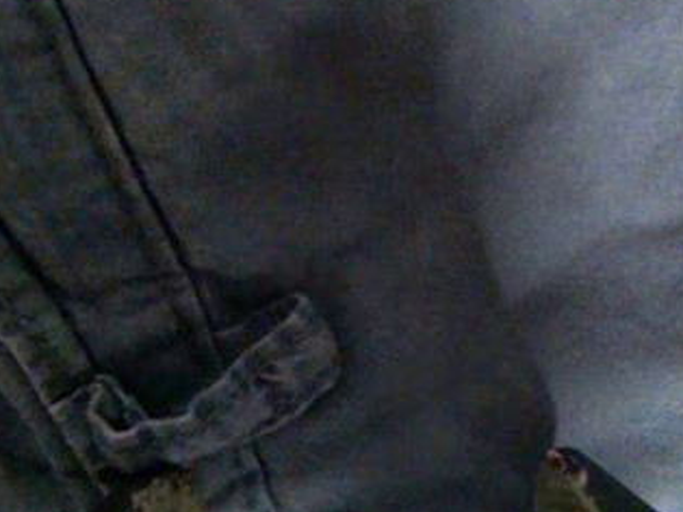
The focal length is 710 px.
Along the camera's viewing axis, pixel (x=22, y=363) is 8.9 cm out.
In camera coordinates, pixel (x=57, y=346) has a depth of 9.0 cm.
In this image, the depth of pixel (x=50, y=302) is roughly 9.0 cm.
Pixel (x=22, y=363) and pixel (x=122, y=205) are 2.3 cm apart.
The camera is separated from pixel (x=389, y=252) by 9.9 cm.
The image puts pixel (x=304, y=181) at a depth of 9.5 cm.
The image puts pixel (x=389, y=218) at a depth of 9.9 cm.
